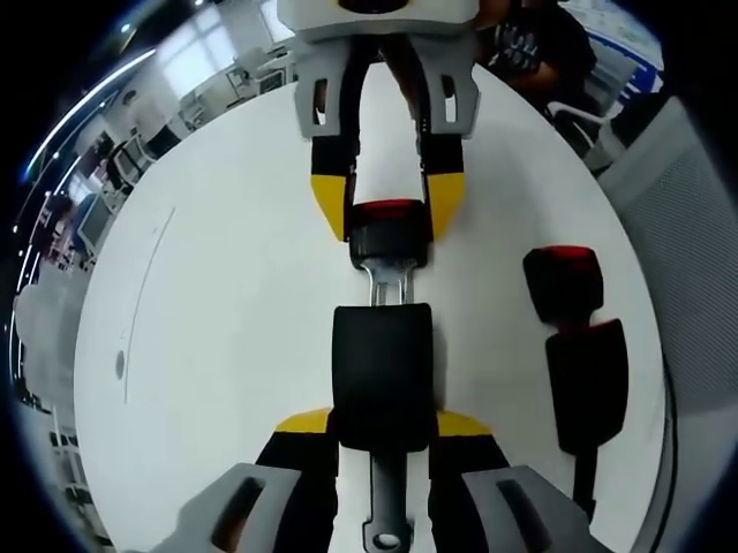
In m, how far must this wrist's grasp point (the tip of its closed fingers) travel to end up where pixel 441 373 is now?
0.037

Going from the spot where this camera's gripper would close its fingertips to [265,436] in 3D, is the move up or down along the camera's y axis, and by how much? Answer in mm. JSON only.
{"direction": "down", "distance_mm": 37}

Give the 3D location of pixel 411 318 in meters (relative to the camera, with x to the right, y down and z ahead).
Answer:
(0.015, 0.013, 0.116)

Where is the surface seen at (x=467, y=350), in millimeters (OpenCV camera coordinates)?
(52, 34, 134)

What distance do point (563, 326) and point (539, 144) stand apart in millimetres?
216

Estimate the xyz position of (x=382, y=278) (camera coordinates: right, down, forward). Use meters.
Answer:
(0.002, -0.008, 0.150)

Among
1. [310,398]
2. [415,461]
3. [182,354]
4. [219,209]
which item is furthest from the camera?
[219,209]

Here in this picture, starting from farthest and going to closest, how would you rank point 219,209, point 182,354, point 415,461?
point 219,209 → point 182,354 → point 415,461

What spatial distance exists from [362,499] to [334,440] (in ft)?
0.217

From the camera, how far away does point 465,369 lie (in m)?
0.130

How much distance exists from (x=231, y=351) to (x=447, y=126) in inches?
7.94

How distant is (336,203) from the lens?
0.131m

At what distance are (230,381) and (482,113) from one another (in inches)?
15.10

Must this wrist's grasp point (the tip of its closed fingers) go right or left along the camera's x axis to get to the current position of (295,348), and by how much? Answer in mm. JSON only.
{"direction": "left", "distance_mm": 57}

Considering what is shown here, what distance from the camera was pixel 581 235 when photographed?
0.148 m

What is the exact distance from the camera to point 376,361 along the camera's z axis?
0.110 metres

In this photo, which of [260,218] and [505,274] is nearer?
[505,274]

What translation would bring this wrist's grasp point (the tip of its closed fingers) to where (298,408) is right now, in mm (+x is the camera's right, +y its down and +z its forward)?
(-54, 14, 18)

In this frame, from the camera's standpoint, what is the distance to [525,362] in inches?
4.90

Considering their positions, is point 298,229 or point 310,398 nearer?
point 310,398

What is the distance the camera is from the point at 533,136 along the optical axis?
0.659 ft

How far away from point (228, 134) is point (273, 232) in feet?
1.086

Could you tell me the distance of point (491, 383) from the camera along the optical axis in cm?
12.4

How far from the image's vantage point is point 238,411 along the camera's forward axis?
0.137 metres

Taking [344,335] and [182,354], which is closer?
[344,335]

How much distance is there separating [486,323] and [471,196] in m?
0.102

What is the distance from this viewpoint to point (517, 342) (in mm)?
130
